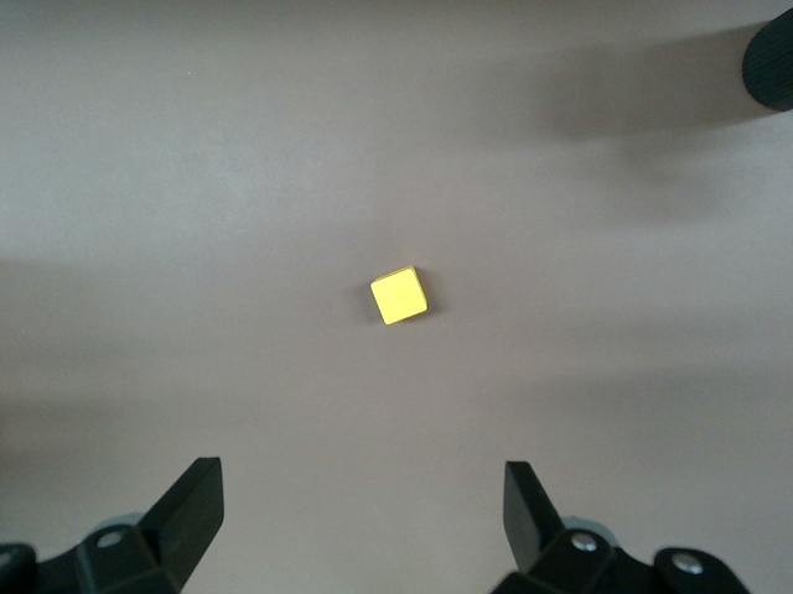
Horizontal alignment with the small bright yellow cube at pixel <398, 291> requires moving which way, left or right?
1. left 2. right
2
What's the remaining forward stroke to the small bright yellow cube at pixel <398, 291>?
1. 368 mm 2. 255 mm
1
